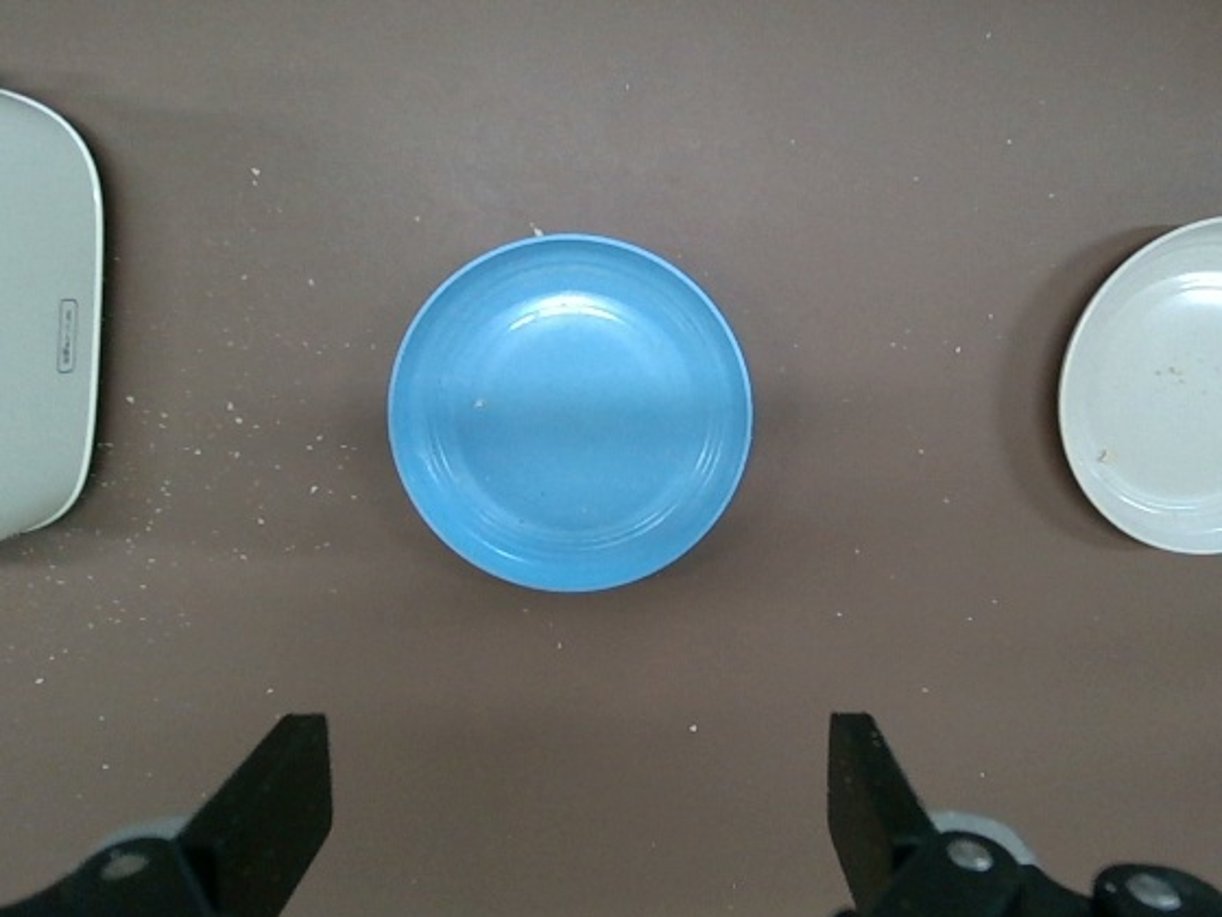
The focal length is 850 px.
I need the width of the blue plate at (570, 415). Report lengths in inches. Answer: 7.8 inches
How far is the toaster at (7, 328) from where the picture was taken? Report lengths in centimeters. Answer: 37.3 centimeters
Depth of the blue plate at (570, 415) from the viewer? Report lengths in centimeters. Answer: 47.9 centimeters
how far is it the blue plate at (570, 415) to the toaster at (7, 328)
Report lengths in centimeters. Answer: 26.8 centimeters
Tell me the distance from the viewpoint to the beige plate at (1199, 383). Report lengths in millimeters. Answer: 498 millimeters
